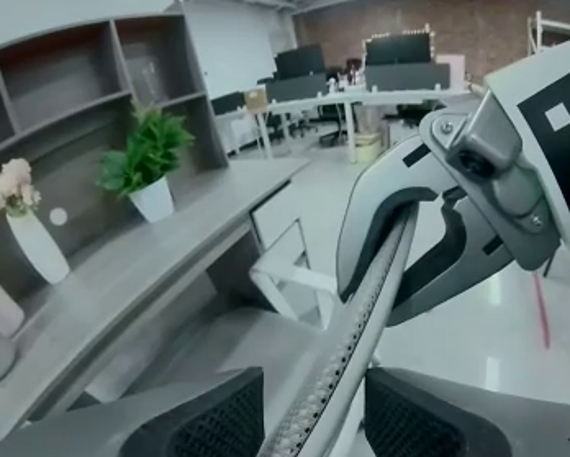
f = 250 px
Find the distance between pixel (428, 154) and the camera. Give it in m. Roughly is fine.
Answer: 0.12
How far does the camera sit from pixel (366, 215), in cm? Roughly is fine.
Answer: 14
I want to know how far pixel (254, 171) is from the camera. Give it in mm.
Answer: 804
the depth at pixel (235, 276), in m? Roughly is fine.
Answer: 0.85
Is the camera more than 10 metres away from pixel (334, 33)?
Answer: No
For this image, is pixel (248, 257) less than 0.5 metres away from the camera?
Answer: No
